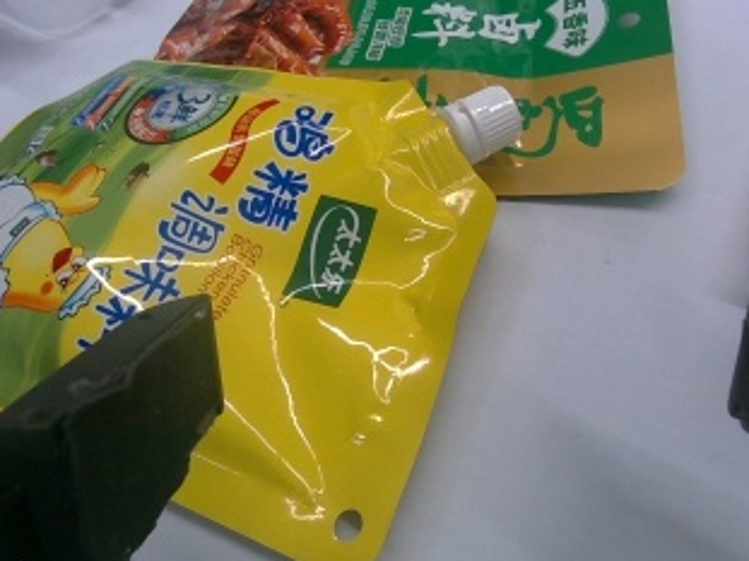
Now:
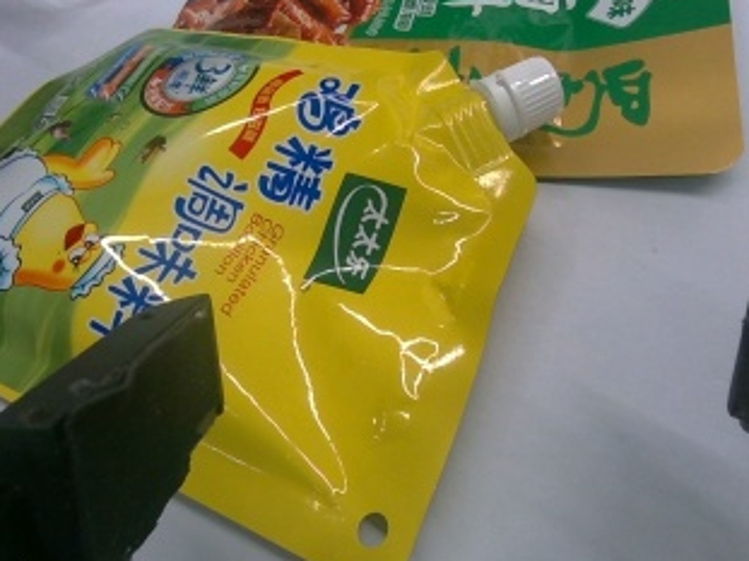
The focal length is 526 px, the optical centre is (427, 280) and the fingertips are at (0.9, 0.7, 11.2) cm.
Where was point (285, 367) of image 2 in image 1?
[265, 378]
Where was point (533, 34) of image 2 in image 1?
[496, 63]
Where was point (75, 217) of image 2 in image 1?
[63, 241]
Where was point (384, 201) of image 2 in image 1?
[356, 220]
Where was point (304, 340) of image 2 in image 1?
[283, 352]
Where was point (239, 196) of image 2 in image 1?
[219, 218]
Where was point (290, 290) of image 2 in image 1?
[269, 305]
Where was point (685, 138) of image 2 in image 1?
[634, 158]
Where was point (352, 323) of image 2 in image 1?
[328, 335]
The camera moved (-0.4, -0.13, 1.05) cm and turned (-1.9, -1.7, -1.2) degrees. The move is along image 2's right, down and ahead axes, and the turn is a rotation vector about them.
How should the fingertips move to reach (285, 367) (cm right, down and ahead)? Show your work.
Same point in image 1: (265, 378)
Lens distortion: small
Corrected for the turn = (265, 378) rotated by (1.9, 1.7, 1.2) degrees = (281, 356)
Shift in y = 356 − 367 = -11 px
Pixels from centre = 356 − 280 = 76 px
Depth = (focal length × move down − pixels from centre × move ahead) ÷ shift = (526 × (-0.13) − 76 × 1.05) ÷ (-11) = (-68.38 − 79.8) ÷ (-11) = -148.18 ÷ (-11) = 13.5 cm
Right of the camera = (x − centre x) × depth ÷ focal length = (285 − 427) × 13.5 ÷ 526 = -3.6 cm
Down from the camera = (y − centre y) × depth ÷ focal length = (367 − 280) × 13.5 ÷ 526 = 2.2 cm
Offset = (right, down, depth) − fingertips = (-3.6, 2.2, 13.5) − (0.9, 0.7, 11.2) = (-4.5, 1.5, 2.3) cm
Would closing now pinch that exact spot? no
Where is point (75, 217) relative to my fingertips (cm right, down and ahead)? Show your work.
Same point in image 1: (63, 241)
Lens distortion: small, but the parallax is too slight for a reliable depth
Estimated depth ≈ 15.4 cm
Right of the camera = (x − centre x) × depth ÷ focal length = (75 − 427) × 15.4 ÷ 526 = -10.3 cm
Down from the camera = (y − centre y) × depth ÷ focal length = (217 − 280) × 15.4 ÷ 526 = -1.8 cm
Offset = (right, down, depth) − fingertips = (-10.3, -1.8, 15.4) − (0.9, 0.7, 11.2) = (-11.2, -2.5, 4.2) cm
Would closing now pinch that exact spot? no
